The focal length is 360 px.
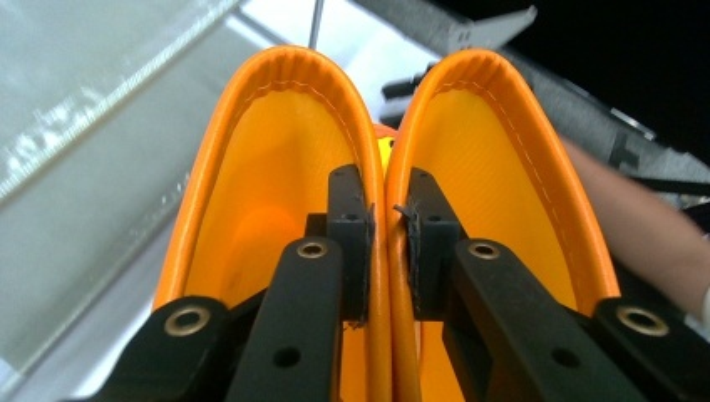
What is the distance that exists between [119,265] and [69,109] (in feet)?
0.621

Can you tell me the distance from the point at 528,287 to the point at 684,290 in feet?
1.730

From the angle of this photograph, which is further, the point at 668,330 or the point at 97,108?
the point at 97,108

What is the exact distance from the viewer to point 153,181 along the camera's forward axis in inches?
15.61

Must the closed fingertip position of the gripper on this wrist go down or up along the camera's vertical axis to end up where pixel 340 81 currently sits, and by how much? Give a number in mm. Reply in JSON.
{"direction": "up", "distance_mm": 43}

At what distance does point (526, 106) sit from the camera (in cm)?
16.7

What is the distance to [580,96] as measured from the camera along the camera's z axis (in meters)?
1.487

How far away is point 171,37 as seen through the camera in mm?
458

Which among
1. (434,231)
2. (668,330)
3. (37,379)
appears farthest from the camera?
(37,379)

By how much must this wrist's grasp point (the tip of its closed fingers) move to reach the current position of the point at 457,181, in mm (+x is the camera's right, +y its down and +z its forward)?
(47, -5, 75)

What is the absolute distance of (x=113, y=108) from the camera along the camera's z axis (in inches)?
16.23

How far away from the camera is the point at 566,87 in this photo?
4.825 feet

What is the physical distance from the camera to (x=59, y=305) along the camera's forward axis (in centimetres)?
34.0

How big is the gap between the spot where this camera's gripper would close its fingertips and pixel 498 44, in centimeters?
33.2

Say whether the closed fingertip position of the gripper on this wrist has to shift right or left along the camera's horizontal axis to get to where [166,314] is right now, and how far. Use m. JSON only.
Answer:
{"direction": "left", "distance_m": 0.037}

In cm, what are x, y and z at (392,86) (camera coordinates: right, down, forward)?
(4.8, -14.7, 46.5)

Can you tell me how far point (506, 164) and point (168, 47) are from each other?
0.448 m

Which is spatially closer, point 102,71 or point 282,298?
point 282,298

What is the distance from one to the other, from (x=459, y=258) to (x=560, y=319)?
0.021m

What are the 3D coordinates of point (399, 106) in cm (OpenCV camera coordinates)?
(6.1, -13.1, 50.3)

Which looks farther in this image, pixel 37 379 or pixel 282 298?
pixel 37 379

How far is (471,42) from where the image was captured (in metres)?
0.371

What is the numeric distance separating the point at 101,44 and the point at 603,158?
1.614 m

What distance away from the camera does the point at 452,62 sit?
0.155 metres

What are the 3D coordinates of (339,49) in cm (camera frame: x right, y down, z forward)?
(-2.3, -21.5, 51.4)

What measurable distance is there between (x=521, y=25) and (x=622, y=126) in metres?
1.481

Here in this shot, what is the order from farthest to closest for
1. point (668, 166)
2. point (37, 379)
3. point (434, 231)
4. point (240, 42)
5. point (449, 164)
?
1. point (668, 166)
2. point (240, 42)
3. point (37, 379)
4. point (449, 164)
5. point (434, 231)
